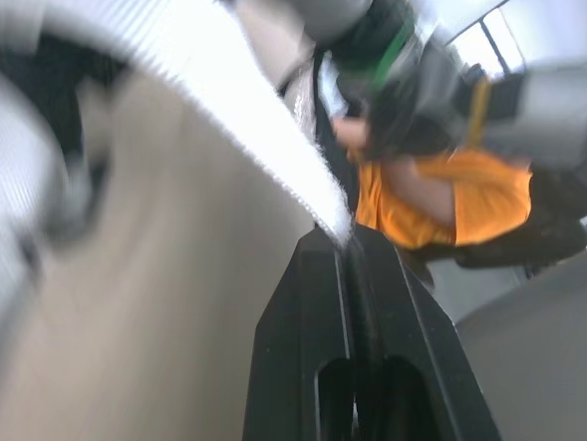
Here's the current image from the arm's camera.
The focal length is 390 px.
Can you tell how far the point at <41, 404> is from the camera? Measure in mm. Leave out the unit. 118
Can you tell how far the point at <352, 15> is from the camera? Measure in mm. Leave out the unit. 213
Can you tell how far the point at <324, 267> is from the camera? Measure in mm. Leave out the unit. 70
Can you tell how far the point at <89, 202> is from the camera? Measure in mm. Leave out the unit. 159
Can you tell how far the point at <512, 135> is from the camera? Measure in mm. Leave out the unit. 260
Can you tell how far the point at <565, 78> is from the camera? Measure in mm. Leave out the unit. 249
